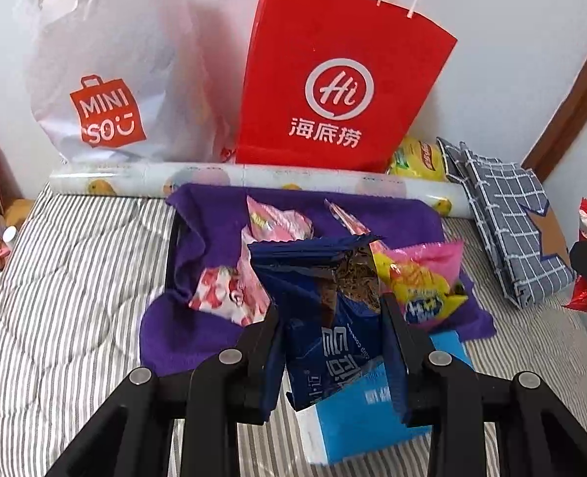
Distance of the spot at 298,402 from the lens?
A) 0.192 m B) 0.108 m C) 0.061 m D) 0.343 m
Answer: B)
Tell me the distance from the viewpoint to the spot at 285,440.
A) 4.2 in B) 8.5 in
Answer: B)
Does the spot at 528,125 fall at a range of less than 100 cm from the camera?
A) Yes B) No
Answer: A)
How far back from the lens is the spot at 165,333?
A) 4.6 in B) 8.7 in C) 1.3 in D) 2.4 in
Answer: B)
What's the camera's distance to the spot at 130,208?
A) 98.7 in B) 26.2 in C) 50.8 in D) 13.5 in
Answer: D)
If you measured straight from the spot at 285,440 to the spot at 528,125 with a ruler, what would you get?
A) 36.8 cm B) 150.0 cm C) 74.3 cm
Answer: C)
